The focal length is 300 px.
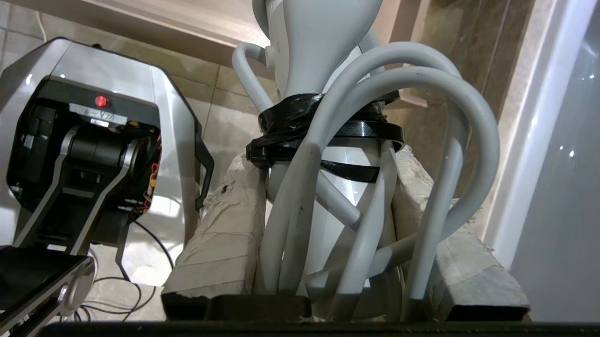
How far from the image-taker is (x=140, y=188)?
83.2 centimetres

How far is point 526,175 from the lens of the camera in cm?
57.6

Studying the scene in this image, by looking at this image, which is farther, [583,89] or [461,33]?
[461,33]

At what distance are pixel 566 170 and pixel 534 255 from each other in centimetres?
18.6

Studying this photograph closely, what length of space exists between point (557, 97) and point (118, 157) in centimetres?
101.0

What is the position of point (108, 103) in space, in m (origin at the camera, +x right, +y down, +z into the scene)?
(-0.467, -0.161, 0.724)

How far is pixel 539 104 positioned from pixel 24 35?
128.9 cm

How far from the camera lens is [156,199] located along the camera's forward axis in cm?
79.1

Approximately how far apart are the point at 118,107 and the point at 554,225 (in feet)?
3.28

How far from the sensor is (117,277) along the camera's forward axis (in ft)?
2.99

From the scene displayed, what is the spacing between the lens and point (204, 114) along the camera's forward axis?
1.01m

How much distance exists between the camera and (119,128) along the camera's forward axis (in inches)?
30.26

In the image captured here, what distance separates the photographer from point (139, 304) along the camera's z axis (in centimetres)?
94.3

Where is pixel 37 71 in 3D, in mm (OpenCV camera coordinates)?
(-602, -223, 681)

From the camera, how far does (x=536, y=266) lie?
1.976 feet

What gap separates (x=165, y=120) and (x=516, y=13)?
831mm

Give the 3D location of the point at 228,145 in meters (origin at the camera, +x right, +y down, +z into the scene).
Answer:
(-0.254, -0.084, 1.043)

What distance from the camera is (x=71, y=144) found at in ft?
2.48

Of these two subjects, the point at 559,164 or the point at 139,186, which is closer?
the point at 559,164

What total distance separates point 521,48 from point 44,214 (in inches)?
44.60

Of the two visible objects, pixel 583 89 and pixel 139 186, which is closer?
pixel 583 89
